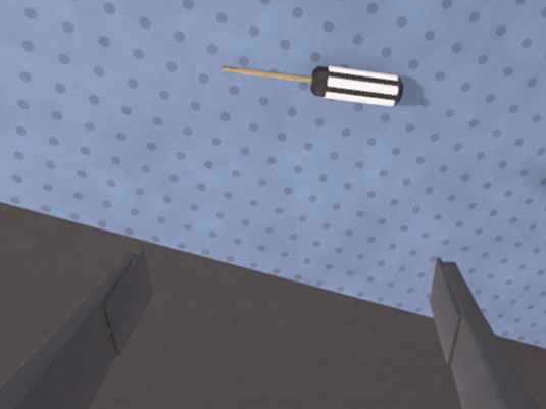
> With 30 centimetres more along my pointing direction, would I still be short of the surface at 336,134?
no
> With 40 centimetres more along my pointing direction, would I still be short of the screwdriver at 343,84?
no
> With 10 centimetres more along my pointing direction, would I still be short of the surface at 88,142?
yes
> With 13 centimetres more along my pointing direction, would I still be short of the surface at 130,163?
yes
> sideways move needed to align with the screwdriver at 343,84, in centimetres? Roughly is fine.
2 right
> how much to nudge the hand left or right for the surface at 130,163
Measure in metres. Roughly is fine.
0.14 left
